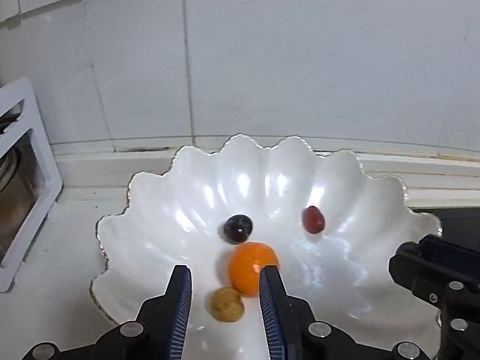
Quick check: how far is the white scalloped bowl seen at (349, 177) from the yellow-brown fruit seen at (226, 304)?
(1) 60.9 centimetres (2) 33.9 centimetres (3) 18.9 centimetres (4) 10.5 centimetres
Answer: (3)
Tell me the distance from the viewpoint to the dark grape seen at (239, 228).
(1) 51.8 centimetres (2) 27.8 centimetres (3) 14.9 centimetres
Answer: (2)
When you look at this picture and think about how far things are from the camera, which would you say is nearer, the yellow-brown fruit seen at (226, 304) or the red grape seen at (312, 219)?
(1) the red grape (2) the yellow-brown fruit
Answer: (2)
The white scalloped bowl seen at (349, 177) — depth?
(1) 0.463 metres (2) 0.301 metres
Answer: (2)
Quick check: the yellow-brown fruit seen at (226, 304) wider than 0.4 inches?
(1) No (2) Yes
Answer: (2)
